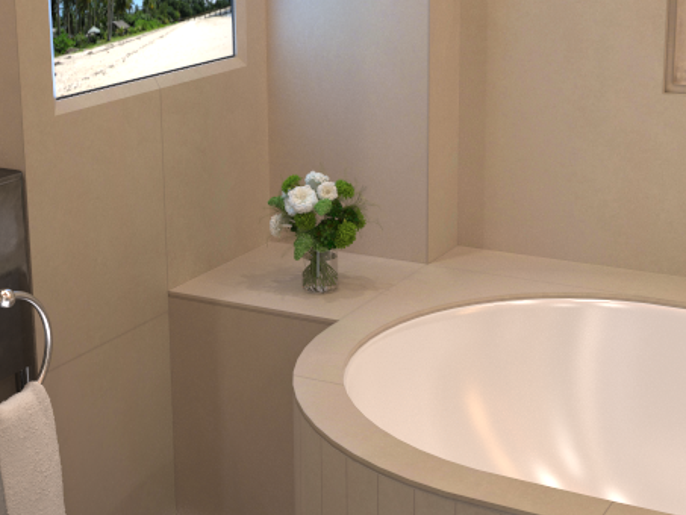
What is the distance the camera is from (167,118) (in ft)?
8.23

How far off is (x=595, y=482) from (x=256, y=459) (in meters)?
0.64

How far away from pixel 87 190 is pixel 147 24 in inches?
13.5

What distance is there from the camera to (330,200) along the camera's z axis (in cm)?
249

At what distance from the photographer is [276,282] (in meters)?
2.63

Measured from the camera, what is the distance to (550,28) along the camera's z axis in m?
2.64

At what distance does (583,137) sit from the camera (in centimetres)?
267

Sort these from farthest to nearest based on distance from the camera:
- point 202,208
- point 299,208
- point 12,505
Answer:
point 202,208
point 299,208
point 12,505

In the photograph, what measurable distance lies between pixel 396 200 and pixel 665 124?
555mm

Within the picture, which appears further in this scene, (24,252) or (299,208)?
(299,208)

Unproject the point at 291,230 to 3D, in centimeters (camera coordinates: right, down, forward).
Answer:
(-10, -5, 262)

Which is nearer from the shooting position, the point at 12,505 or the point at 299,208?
the point at 12,505

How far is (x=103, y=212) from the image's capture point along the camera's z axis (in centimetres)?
238

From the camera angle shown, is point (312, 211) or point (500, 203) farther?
point (500, 203)

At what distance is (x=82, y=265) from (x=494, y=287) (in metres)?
0.79

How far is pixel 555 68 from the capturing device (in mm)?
2660

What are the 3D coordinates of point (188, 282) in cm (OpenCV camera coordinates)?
(-30, 5, 264)

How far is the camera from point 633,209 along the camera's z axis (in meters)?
2.66

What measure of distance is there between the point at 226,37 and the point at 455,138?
0.52m

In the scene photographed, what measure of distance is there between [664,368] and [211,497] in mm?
907

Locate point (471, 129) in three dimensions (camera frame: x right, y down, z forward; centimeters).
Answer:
(27, -27, 278)

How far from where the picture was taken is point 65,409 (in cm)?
236

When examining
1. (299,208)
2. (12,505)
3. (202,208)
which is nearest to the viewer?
(12,505)
